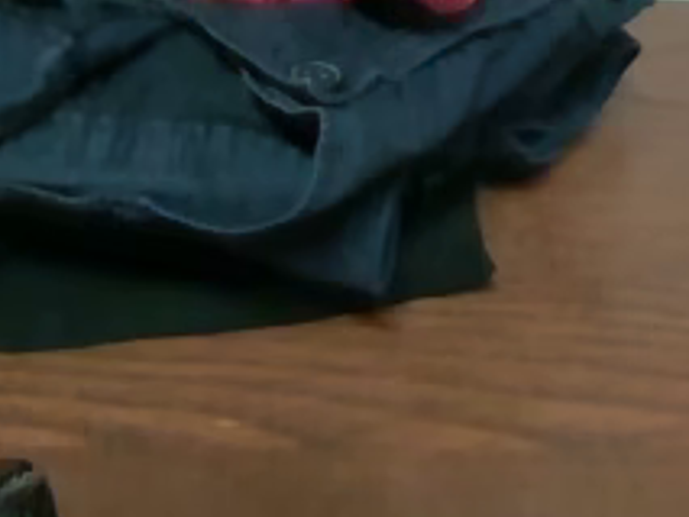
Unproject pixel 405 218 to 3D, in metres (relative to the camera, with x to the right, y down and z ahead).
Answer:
(0.022, -0.014, 0.366)

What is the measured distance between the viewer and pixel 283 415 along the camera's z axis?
1.127 ft

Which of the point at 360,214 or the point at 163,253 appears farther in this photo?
the point at 163,253

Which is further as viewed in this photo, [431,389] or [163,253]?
[163,253]

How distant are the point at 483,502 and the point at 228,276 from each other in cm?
12.0

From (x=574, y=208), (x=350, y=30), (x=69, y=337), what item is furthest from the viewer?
(x=574, y=208)

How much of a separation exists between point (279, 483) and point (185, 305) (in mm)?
80

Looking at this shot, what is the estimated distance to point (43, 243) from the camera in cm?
37.8

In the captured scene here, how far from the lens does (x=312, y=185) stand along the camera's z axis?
294mm

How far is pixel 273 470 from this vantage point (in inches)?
12.84

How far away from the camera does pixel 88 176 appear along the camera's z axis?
0.318 m

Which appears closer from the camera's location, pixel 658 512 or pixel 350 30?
pixel 658 512

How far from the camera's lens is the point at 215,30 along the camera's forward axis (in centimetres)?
32.0

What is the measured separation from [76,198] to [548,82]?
17.2 cm

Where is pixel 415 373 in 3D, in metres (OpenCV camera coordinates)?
(0.025, 0.037, 0.355)

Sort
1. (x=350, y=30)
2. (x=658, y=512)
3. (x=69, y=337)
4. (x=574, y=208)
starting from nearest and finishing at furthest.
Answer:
(x=658, y=512) → (x=350, y=30) → (x=69, y=337) → (x=574, y=208)

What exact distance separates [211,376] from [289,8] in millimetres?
121

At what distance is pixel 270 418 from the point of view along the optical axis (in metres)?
0.343

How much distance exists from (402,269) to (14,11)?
5.82 inches

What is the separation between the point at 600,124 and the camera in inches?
18.77

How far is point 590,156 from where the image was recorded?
0.454 meters

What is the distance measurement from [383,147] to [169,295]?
0.107 metres

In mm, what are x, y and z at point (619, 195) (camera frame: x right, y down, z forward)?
(115, -26, 431)
